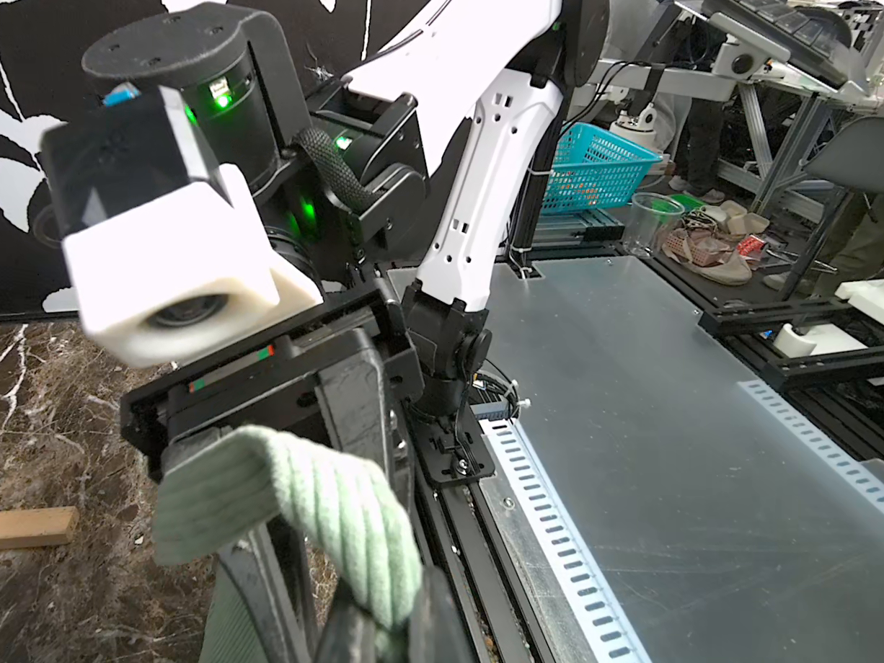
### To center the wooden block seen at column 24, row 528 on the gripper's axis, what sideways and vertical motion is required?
It's 30 centimetres left and 24 centimetres down in the gripper's frame.

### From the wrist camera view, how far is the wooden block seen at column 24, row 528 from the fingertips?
Distance is 44 centimetres.

